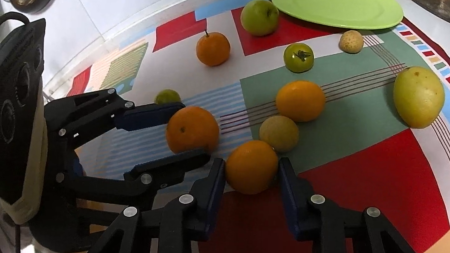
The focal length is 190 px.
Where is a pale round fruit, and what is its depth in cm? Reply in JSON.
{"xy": [278, 133], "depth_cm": 12.7}
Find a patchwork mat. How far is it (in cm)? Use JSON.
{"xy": [388, 177], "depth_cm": 10.7}
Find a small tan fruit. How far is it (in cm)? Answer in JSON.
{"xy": [351, 41], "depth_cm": 17.5}
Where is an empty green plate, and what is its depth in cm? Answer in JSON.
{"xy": [338, 3], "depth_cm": 25.6}
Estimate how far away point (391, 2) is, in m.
0.218
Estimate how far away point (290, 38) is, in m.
0.223
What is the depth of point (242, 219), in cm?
11.5
